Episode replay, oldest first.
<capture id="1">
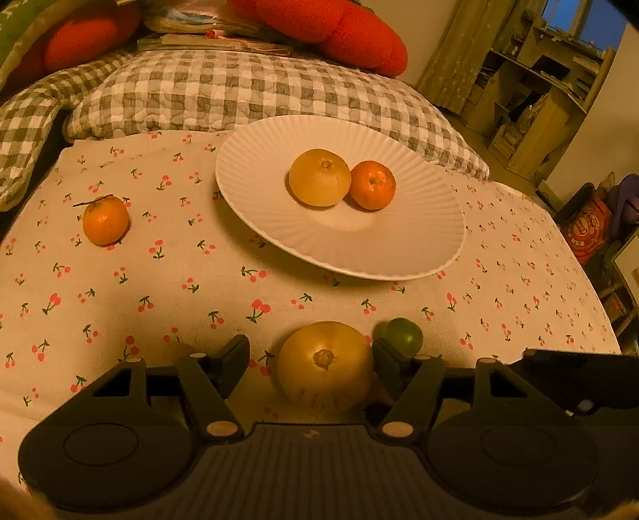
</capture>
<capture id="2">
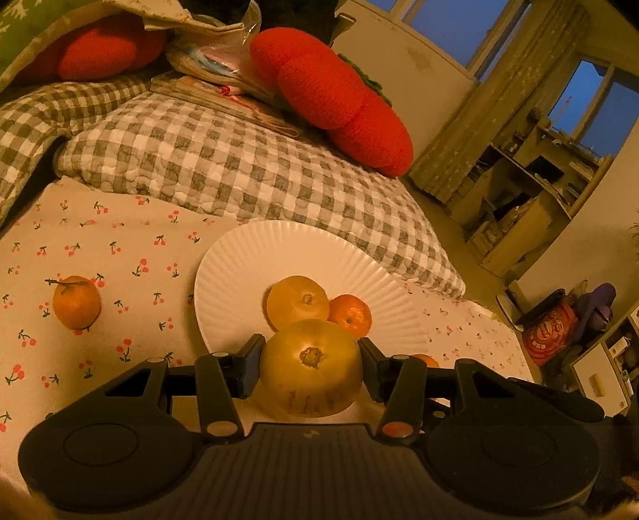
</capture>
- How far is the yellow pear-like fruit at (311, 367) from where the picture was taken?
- 11.7 centimeters
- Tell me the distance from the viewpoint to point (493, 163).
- 179.4 centimeters
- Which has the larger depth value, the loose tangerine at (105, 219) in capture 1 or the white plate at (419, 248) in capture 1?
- The white plate
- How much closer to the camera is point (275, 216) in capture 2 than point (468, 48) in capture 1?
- 104.4 centimeters
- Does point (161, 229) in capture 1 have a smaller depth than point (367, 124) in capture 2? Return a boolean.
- True
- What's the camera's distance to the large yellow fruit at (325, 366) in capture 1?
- 12.2 centimeters
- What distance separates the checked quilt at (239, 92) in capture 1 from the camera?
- 26.2 centimeters
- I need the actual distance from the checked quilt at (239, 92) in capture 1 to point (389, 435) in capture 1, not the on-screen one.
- 31.7 centimeters
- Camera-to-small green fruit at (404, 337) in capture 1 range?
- 15.9 centimeters
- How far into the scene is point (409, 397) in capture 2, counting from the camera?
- 7.2 centimeters
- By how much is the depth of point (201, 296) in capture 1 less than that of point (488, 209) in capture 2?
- 160.0 centimeters
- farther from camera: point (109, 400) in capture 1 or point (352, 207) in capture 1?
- Point (352, 207) in capture 1
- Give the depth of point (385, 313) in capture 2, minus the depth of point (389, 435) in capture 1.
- 21.0 centimeters
